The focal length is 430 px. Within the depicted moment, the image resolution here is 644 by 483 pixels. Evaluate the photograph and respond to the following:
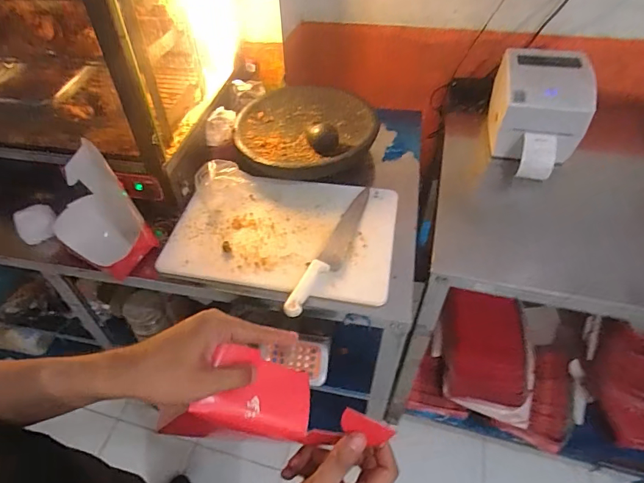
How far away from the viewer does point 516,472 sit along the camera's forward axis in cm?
133.5

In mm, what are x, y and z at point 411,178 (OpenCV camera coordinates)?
(213, -150, 1055)

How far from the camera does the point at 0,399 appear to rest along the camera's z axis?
33.3cm

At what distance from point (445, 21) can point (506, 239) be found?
62.7 centimetres

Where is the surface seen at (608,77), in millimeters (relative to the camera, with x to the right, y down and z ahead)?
(700, -404, 1117)

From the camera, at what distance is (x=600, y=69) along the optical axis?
3.639 ft

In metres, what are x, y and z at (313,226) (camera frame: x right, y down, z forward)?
(-0.019, -0.031, 0.885)

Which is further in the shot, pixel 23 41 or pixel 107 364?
pixel 23 41

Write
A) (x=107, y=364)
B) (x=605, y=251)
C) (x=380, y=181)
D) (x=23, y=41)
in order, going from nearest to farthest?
(x=107, y=364)
(x=23, y=41)
(x=380, y=181)
(x=605, y=251)

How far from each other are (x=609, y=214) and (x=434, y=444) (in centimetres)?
83.5

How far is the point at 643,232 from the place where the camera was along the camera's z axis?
1.17 m

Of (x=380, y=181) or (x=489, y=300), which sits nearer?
(x=380, y=181)

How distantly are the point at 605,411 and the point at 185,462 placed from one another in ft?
4.08

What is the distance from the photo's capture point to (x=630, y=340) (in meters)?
1.26

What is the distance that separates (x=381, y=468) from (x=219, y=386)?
161mm

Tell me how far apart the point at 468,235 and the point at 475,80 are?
1.459ft

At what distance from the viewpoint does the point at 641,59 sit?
1079 millimetres

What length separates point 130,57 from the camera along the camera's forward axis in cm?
64.6

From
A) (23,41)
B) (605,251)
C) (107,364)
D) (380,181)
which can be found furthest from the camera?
(605,251)

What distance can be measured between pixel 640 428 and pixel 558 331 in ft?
1.09

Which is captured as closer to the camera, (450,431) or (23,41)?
(23,41)

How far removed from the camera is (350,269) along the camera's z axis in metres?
0.81

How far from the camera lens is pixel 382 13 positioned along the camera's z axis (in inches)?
47.70
